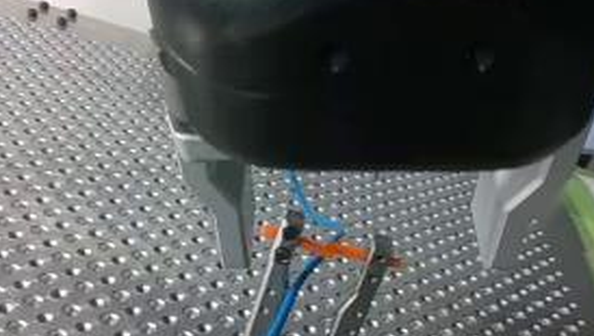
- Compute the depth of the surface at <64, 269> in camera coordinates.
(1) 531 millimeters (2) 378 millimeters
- (2) 378 millimeters
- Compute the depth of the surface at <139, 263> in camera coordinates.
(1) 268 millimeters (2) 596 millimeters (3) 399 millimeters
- (3) 399 millimeters
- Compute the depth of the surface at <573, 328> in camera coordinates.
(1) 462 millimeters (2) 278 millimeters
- (1) 462 millimeters
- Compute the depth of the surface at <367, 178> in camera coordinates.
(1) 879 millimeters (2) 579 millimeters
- (2) 579 millimeters
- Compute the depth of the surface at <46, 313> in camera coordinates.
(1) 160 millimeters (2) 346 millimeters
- (2) 346 millimeters
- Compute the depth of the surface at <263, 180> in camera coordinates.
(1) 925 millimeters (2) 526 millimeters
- (2) 526 millimeters
